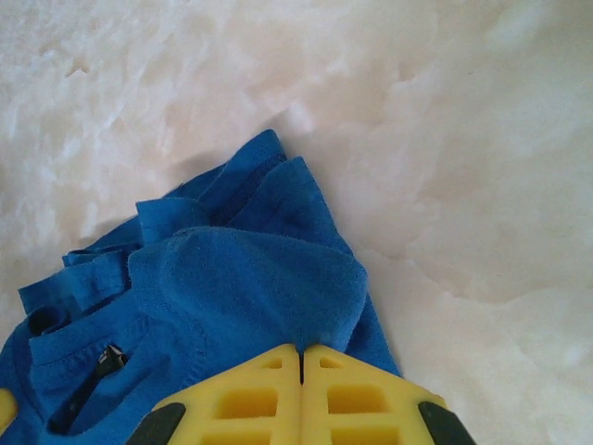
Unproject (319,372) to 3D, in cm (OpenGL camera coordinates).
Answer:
(0.5, -3.0, -7.5)

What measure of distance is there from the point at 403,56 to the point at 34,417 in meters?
0.268

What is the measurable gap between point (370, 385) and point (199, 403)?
0.032 meters

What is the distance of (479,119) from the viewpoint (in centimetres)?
11.6

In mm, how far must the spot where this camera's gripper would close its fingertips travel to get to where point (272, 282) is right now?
22

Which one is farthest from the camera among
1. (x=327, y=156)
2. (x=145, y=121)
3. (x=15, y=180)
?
(x=15, y=180)

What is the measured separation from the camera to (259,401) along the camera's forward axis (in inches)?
2.79

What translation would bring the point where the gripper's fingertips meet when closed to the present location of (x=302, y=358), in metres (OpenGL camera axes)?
(0.001, 0.005, 0.011)

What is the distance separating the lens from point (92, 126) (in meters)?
0.229

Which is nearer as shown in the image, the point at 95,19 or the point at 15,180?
the point at 95,19

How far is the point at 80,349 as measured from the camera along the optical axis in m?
0.179

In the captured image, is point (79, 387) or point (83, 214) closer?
point (79, 387)

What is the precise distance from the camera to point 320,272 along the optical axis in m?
0.098

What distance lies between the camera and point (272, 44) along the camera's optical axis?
0.159 m

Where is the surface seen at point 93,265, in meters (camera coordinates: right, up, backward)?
(-0.104, -0.020, -0.184)

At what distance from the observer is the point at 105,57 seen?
0.225 m

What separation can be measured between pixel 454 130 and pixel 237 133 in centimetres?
9.3

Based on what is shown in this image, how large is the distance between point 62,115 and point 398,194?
0.241m

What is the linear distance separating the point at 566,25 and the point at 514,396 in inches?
4.34

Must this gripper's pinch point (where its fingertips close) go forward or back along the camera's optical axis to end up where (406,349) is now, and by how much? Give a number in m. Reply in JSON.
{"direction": "forward", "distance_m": 0.032}

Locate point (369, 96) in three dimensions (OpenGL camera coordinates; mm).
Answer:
(27, 48, -135)

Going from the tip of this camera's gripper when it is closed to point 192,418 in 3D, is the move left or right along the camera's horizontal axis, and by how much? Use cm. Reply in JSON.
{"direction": "left", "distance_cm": 1.8}

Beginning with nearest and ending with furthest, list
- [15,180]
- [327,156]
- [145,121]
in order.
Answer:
[327,156] < [145,121] < [15,180]

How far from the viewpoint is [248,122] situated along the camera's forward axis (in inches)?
6.46

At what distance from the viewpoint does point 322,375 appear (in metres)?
0.073

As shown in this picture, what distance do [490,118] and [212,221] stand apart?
113 millimetres

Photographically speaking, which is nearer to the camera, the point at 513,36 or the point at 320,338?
the point at 320,338
